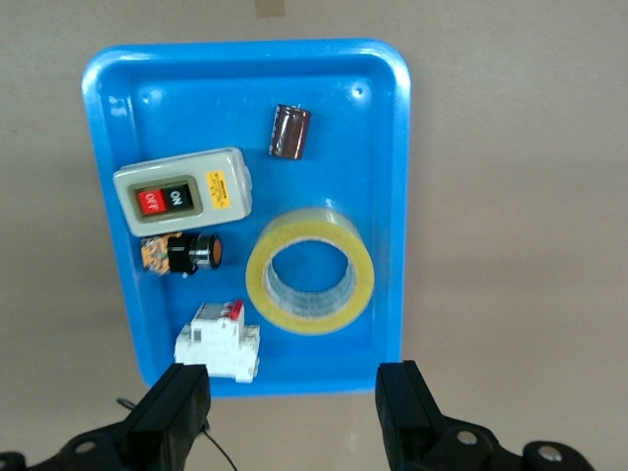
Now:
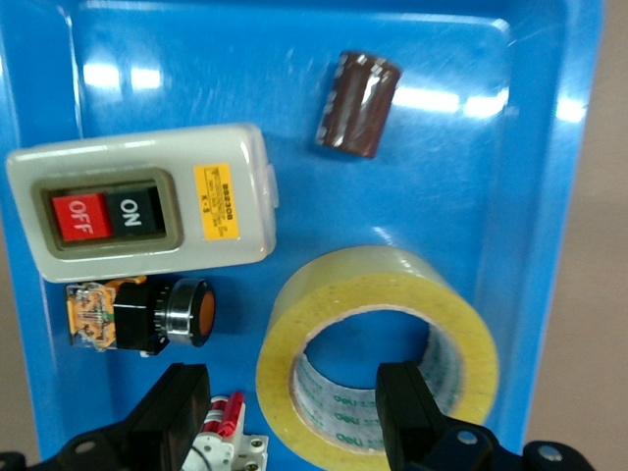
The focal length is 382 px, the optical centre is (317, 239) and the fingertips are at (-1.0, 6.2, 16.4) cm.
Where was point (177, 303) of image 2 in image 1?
[200, 246]
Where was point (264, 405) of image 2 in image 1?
[251, 296]
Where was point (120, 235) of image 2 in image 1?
[171, 210]
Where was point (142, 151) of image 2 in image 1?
[179, 167]
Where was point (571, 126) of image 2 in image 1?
[403, 136]
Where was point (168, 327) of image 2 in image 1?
[197, 259]
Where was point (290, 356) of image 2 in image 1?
[262, 267]
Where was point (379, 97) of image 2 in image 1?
[298, 129]
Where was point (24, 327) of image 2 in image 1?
[119, 264]
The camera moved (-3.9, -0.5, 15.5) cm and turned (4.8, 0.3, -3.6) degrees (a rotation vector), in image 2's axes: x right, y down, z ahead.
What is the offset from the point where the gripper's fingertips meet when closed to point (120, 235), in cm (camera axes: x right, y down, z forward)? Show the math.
Same point in image 1: (171, 210)
Lens distortion: small
With the camera's turn undone = (171, 210) rotated by (-4.8, -0.3, 3.6) degrees = (170, 233)
Shift in x = 170 - 120 = 50 px
Pixels from centre = 170 - 317 = -147 px
Depth = (focal length * move right - pixels from centre * move ahead) / shift = (382 * (-3.9) - (-147) * 15.5) / 50 = (-1489.8 - (-2278.5)) / 50 = 788.7 / 50 = 15.8 cm
Right of the camera = (x - centre x) * depth / focal length = (120 - 317) * 15.8 / 382 = -8.1 cm
Down from the camera = (y - centre y) * depth / focal length = (235 - 239) * 15.8 / 382 = -0.2 cm
From the fingertips = (right, down, depth) - fingertips = (-8.1, -0.2, 15.8) - (-1.0, 6.2, 16.4) = (-7.1, -6.4, -0.6) cm
Between the fingers? no
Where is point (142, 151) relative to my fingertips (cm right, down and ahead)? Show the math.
Same point in image 1: (179, 167)
Lens distortion: small
With the camera's turn undone = (179, 167) rotated by (-4.8, -0.3, 3.6) degrees = (182, 191)
Shift in x = 182 - 142 = 40 px
Pixels from centre = 182 - 317 = -135 px
Depth = (focal length * move right - pixels from centre * move ahead) / shift = (382 * (-3.9) - (-135) * 15.5) / 40 = (-1489.8 - (-2092.5)) / 40 = 602.7 / 40 = 15.1 cm
Right of the camera = (x - centre x) * depth / focal length = (142 - 317) * 15.1 / 382 = -6.9 cm
Down from the camera = (y - centre y) * depth / focal length = (151 - 239) * 15.1 / 382 = -3.5 cm
From the fingertips = (right, down, depth) - fingertips = (-6.9, -3.5, 15.1) - (-1.0, 6.2, 16.4) = (-5.9, -9.7, -1.3) cm
Between the fingers? no
